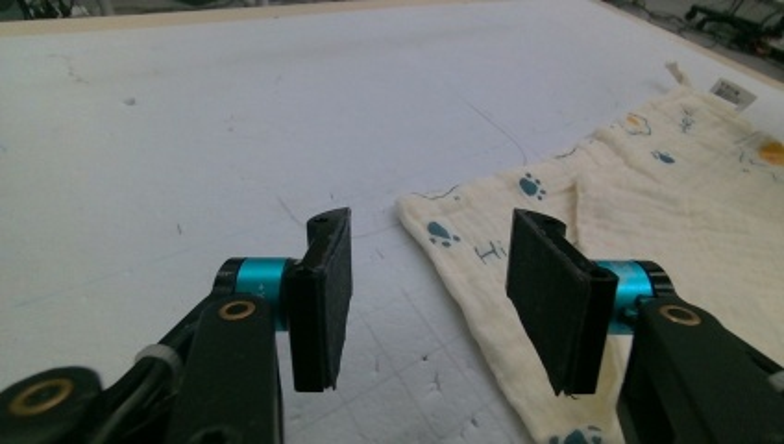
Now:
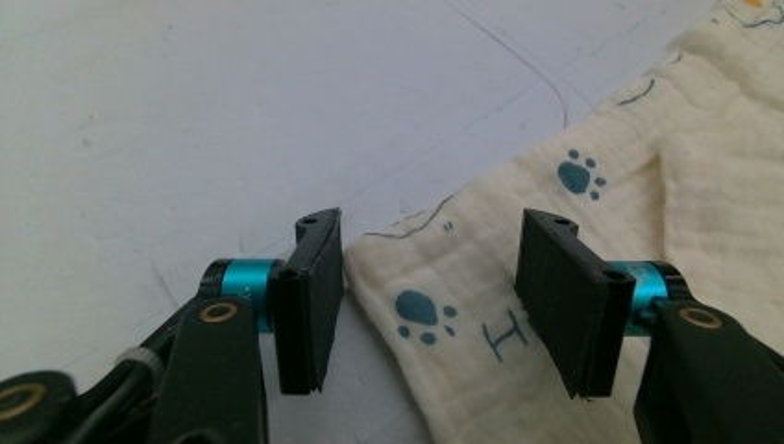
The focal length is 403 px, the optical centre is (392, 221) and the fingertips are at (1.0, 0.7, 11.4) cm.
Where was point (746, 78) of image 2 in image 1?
[627, 157]
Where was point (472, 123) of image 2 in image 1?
[469, 155]
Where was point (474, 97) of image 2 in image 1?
[471, 143]
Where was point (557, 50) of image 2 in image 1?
[521, 127]
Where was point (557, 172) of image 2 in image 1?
[519, 183]
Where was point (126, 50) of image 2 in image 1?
[252, 85]
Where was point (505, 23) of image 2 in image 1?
[491, 109]
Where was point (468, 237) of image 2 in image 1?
[468, 205]
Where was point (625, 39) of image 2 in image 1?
[561, 127]
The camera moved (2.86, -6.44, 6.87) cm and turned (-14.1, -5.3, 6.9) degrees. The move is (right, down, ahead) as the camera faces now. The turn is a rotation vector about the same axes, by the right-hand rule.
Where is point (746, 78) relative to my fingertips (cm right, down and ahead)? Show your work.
Same point in image 1: (627, 157)
Lens distortion: small
Corrected for the turn = (627, 157) rotated by (14.1, 5.3, -6.9) degrees = (686, 5)
Shift in y = 5 - 78 = -73 px
Pixels from centre = 5 - 221 = -216 px
Depth = (focal length * move down - pixels from centre * move ahead) / shift = (403 * (-6.44) - (-216) * 6.87) / (-73) = (-2595.32 - (-1483.92)) / (-73) = -1111.4 / (-73) = 15.2 cm
Right of the camera ~ 13.5 cm
Down from the camera ~ -5.5 cm
From the fingertips = (right, down, depth) - fingertips = (13.5, -5.5, 15.2) - (1.0, 0.7, 11.4) = (12.5, -6.2, 3.8) cm
Would the fingertips close on that exact spot? no
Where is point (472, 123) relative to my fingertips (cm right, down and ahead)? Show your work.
Same point in image 1: (469, 155)
Lens distortion: small
Corrected for the turn = (469, 155) rotated by (14.1, 5.3, -6.9) degrees = (500, 31)
Shift in y = 31 - 123 = -92 px
Pixels from centre = 31 - 221 = -190 px
Depth = (focal length * move down - pixels from centre * move ahead) / shift = (403 * (-6.44) - (-190) * 6.87) / (-92) = (-2595.32 - (-1305.3)) / (-92) = -1290.02 / (-92) = 14.0 cm
Right of the camera = (x - centre x) * depth / focal length = (472 - 392) * 14.0 / 403 = 2.8 cm
Down from the camera = (y - centre y) * depth / focal length = (123 - 221) * 14.0 / 403 = -3.4 cm
From the fingertips = (right, down, depth) - fingertips = (2.8, -3.4, 14.0) - (1.0, 0.7, 11.4) = (1.8, -4.1, 2.6) cm
Would the fingertips close on that exact spot? no
